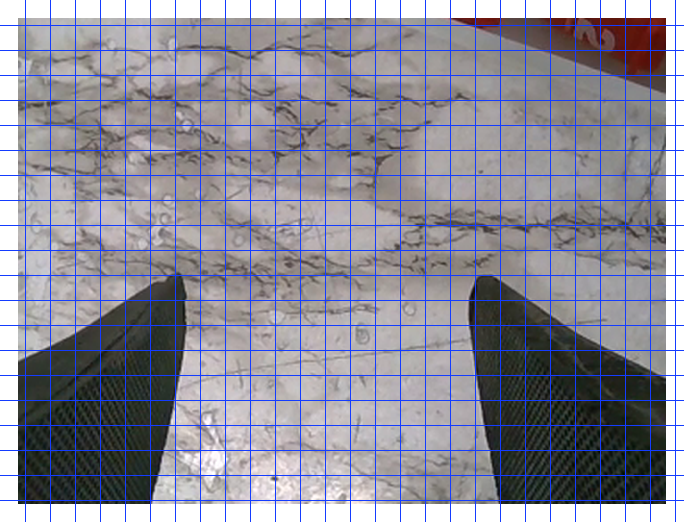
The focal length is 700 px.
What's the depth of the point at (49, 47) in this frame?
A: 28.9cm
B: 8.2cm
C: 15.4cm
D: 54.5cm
A
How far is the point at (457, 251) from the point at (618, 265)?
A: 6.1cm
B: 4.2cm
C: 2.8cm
A
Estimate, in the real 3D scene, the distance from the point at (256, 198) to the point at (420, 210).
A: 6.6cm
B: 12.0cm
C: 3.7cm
A
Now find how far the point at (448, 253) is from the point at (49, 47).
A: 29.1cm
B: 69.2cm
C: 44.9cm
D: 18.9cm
D
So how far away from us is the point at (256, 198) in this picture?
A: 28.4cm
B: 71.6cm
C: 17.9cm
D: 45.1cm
A
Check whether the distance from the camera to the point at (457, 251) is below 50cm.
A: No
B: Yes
B
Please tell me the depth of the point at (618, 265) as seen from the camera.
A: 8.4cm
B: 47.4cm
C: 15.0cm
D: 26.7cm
D
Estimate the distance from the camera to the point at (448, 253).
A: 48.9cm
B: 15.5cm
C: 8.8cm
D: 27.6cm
D
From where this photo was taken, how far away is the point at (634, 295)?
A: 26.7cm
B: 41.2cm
A
